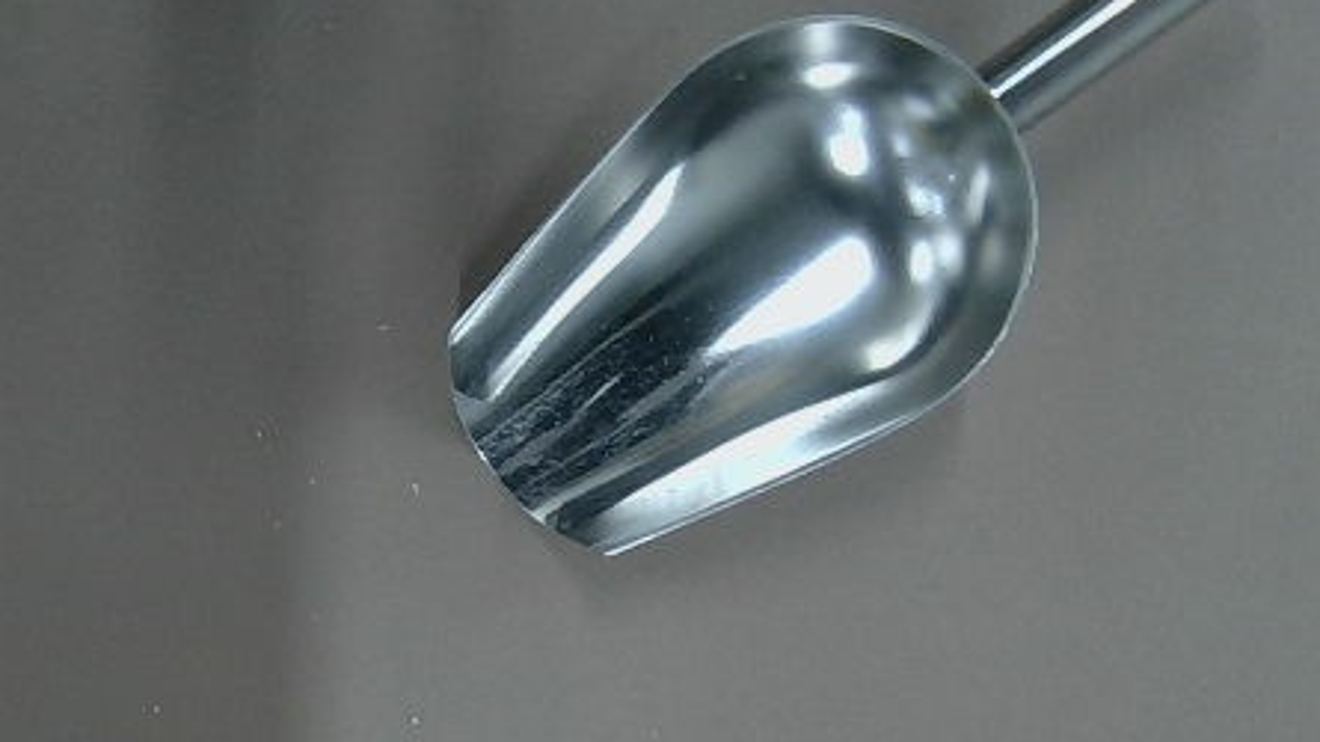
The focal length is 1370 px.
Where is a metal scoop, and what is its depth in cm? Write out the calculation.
Location: (793, 259)
Endpoints: (799, 21), (1030, 252)
Apparent span = sqrt((1030 - 799)**2 + (252 - 21)**2) = 327 px
Real span ~ 7.6 cm
Depth = focal length * real span / apparent span = 1370 * 7.6 / 327 = 31.8 cm
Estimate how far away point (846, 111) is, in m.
0.327
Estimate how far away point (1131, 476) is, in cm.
36.3
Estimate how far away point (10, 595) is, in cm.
37.0
